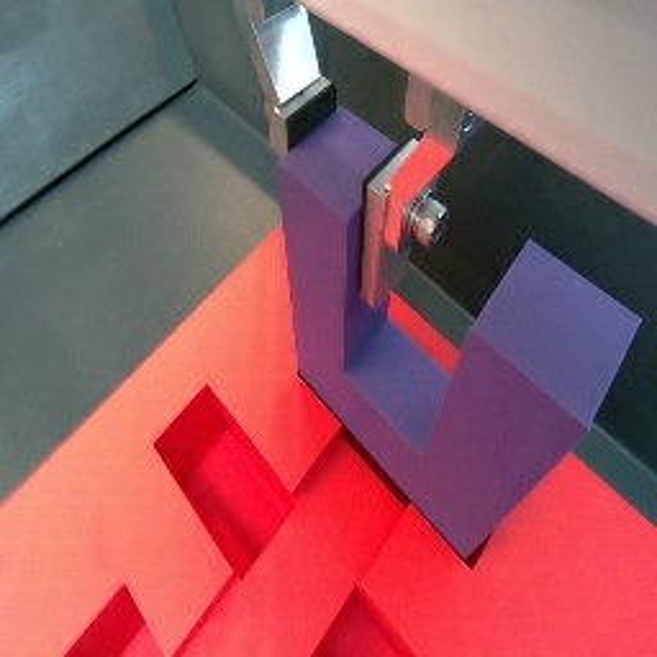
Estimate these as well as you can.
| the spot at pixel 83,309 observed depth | 11.5 in. |
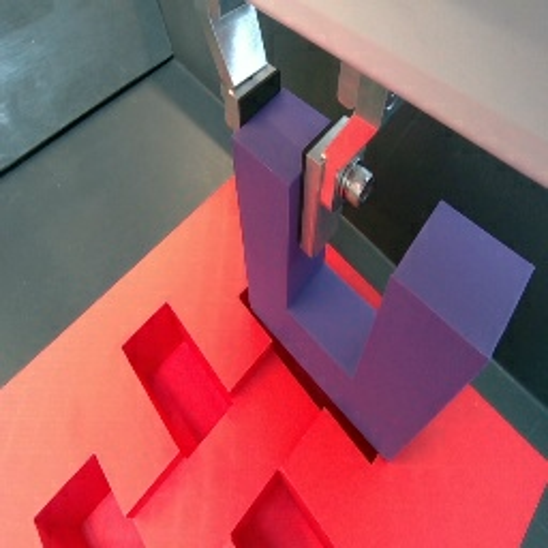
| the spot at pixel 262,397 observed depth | 7.6 in. |
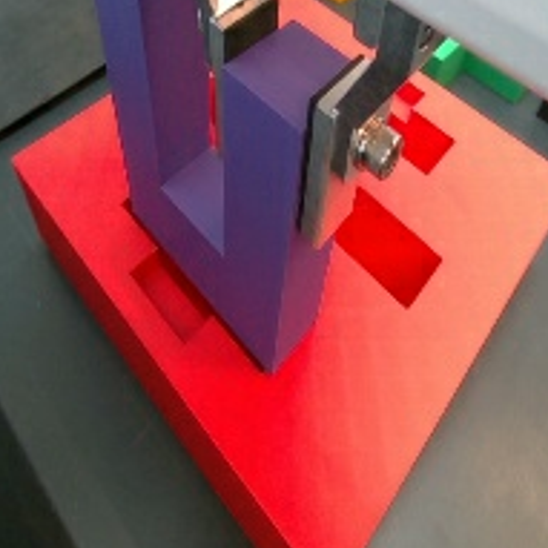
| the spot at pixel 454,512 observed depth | 8.9 in. |
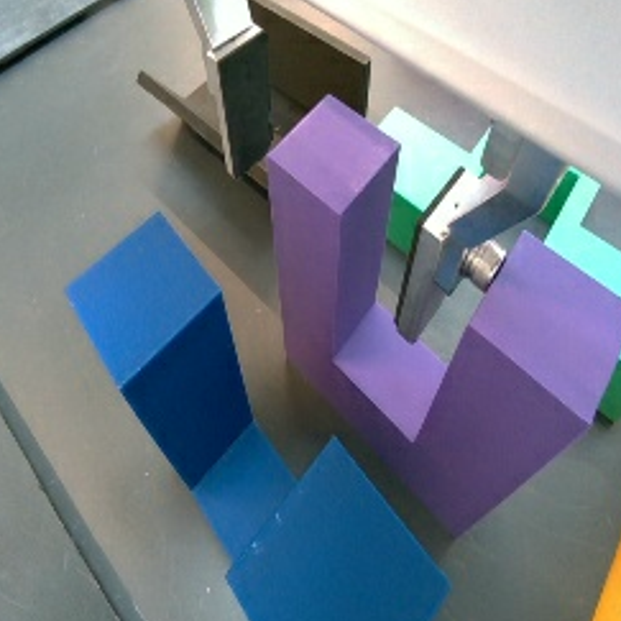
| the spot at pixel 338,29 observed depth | 13.1 in. |
